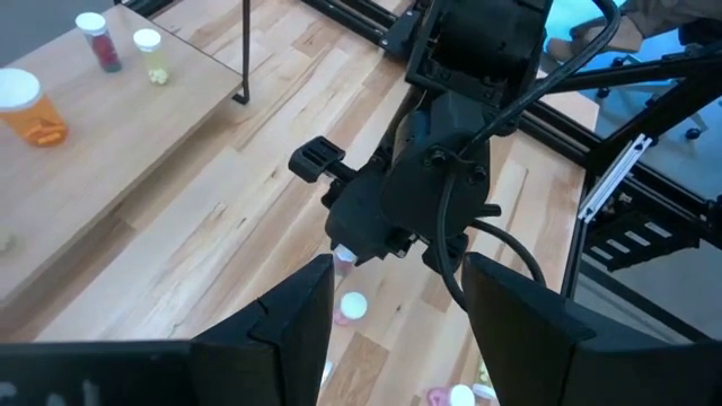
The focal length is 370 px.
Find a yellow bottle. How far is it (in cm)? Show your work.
Position in the image: (147, 37)
Edges: (143, 29), (165, 82)
Size in the image = √((165 - 143)² + (82 - 29)²) = 57 px
Physical size ≈ 6.3 cm
Depth = focal length × physical size / size in the image = 370 × 6.3 / 57 = 40.9 cm
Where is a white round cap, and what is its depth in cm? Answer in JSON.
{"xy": [20, 94], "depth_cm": 32.3}
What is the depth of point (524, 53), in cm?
22.9
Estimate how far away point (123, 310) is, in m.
0.37
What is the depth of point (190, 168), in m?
0.45
